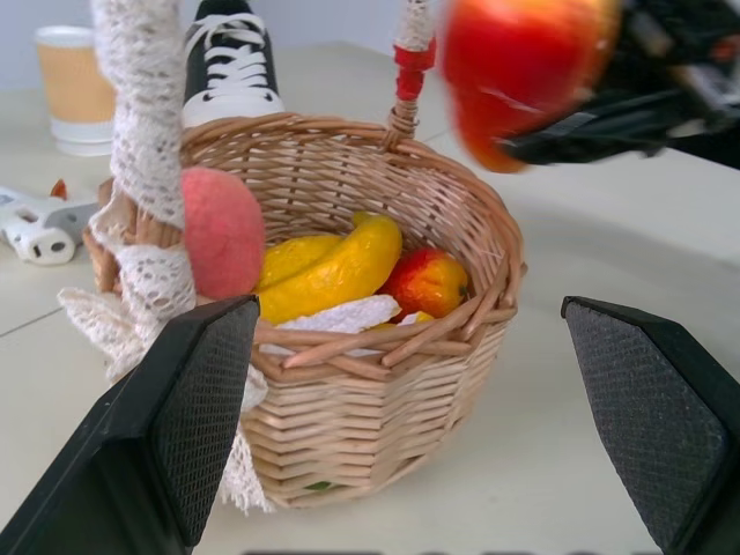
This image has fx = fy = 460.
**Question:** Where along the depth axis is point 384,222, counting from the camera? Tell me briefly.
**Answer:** Around 10.2 in.

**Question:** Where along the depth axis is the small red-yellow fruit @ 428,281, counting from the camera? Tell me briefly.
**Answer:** Around 9.8 in.

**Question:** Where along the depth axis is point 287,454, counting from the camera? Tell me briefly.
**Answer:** Around 6.8 in.

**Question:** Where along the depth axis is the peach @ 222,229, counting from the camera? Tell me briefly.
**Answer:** Around 8.5 in.

